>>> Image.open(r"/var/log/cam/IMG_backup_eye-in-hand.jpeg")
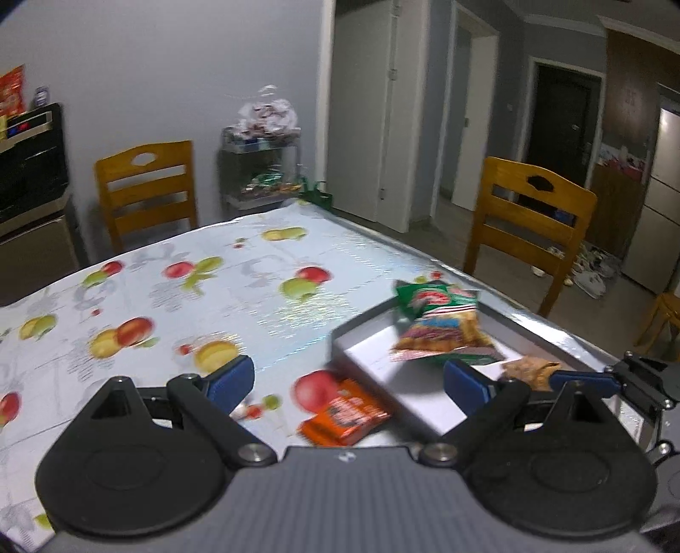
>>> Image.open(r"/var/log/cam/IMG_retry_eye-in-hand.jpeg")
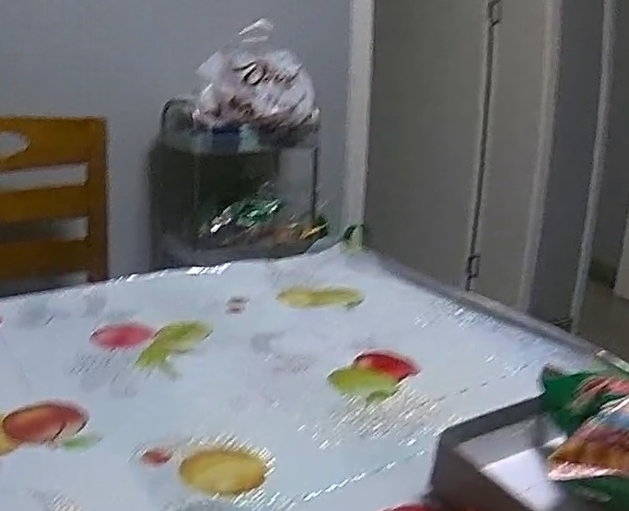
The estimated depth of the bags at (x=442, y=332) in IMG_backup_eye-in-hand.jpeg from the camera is 29.0 centimeters.
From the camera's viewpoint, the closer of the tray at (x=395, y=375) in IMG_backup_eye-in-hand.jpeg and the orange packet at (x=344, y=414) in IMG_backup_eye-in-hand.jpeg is the orange packet.
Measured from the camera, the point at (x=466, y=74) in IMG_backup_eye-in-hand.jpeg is 255.7 centimeters away.
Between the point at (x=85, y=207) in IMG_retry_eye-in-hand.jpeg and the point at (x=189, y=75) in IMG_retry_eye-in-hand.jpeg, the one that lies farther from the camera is the point at (x=189, y=75) in IMG_retry_eye-in-hand.jpeg.
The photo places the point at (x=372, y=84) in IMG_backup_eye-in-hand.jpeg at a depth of 213.3 centimeters.
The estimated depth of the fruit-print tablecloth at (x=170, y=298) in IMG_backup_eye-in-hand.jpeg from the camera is 41.6 centimeters.
